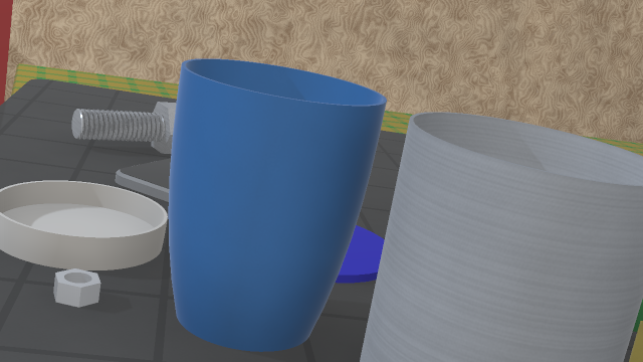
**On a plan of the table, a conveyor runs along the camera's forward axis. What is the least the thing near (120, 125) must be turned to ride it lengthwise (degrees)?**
54°

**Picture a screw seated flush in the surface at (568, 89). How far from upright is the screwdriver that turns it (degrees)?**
90°

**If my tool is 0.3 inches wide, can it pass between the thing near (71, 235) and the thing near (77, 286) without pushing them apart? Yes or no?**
Yes

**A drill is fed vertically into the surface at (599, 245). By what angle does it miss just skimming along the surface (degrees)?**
0°

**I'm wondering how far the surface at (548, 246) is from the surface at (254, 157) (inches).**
4.0 inches

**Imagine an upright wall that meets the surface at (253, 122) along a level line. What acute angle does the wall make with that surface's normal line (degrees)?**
90°

